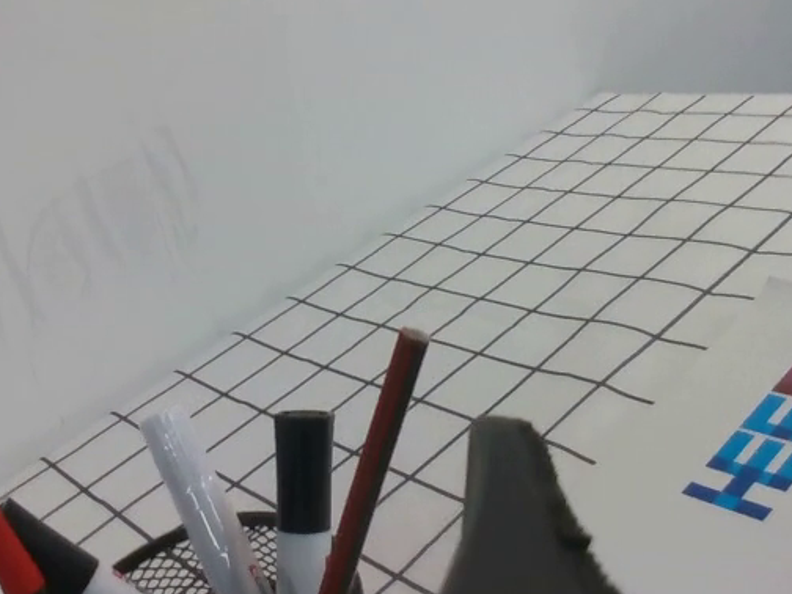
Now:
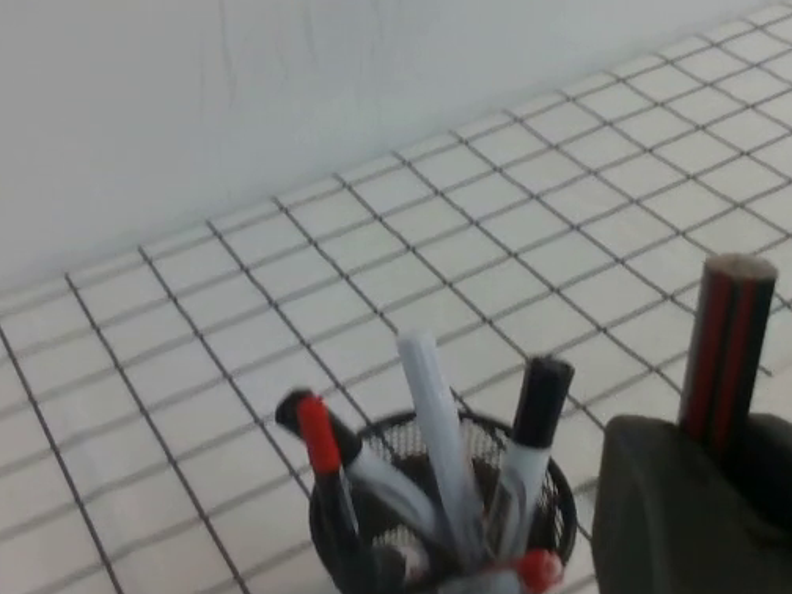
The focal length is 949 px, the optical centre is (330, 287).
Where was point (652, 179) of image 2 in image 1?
[493, 275]
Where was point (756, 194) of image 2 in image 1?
[595, 256]
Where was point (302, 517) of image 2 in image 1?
out of view
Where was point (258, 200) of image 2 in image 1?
[96, 418]
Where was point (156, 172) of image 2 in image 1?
out of view
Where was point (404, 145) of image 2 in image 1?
[244, 323]
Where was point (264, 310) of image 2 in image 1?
[109, 521]
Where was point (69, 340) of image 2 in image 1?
out of view
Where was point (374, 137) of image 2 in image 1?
[208, 322]
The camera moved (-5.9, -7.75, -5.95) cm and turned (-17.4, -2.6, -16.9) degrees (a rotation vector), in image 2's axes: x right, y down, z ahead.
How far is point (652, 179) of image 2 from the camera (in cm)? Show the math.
Match in image 1: (493, 275)
Lens distortion: small
With the camera's turn undone = (493, 275) rotated by (17.4, 2.6, 16.9) degrees = (586, 38)
Disparity in y = 38 - 179 = -141 px
Pixels from centre = 38 - 287 = -249 px
Depth = (focal length × move down - pixels from centre × move ahead) / disparity = (949 × (-7.75) - (-249) × (-5.95)) / (-141) = (-7354.75 - 1481.55) / (-141) = -8836.3 / (-141) = 62.7 cm
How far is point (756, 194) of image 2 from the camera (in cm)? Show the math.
Match in image 1: (595, 256)
Lens distortion: small
With the camera's turn undone = (595, 256) rotated by (17.4, 2.6, 16.9) degrees = (696, 50)
Disparity in y = 50 - 194 = -144 px
Pixels from centre = 50 - 287 = -237 px
Depth = (focal length × move down - pixels from centre × move ahead) / disparity = (949 × (-7.75) - (-237) × (-5.95)) / (-144) = (-7354.75 - 1410.15) / (-144) = -8764.9 / (-144) = 60.9 cm
